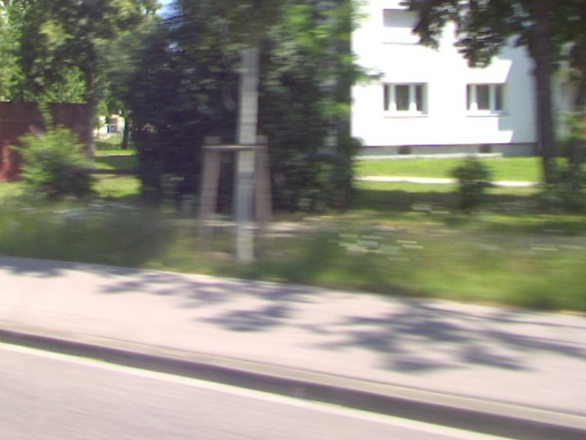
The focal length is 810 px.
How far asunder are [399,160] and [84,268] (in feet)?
74.5

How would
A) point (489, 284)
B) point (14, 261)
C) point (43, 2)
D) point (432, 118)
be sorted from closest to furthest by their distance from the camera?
point (489, 284)
point (14, 261)
point (43, 2)
point (432, 118)

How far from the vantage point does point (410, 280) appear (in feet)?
24.8

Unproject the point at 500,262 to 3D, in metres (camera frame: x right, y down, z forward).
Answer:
(1.90, 0.36, 8.07)

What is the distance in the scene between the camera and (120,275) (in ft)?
26.6

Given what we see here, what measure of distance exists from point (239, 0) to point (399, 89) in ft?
76.5

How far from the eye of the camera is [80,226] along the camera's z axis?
9.40 m

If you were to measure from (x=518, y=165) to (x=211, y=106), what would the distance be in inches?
748

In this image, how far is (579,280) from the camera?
23.6 ft

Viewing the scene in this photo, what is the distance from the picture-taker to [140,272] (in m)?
8.21

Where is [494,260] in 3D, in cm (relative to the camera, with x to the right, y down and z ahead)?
(173, 32, 758)

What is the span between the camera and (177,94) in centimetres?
1340

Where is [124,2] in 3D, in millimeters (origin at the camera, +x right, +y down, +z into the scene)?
(-4828, -5986, 22424)

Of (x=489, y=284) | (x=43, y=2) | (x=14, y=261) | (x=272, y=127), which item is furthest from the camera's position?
(x=43, y=2)

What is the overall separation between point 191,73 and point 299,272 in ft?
20.8

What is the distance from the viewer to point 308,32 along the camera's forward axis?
12.7 m

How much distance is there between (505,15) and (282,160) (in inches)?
340

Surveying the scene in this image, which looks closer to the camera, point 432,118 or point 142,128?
point 142,128

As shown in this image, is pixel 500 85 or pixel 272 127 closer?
pixel 272 127

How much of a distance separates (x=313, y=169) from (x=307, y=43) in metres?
2.04

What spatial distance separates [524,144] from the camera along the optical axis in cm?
3352

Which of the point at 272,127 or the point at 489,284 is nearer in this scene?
the point at 489,284

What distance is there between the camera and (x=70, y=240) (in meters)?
9.45
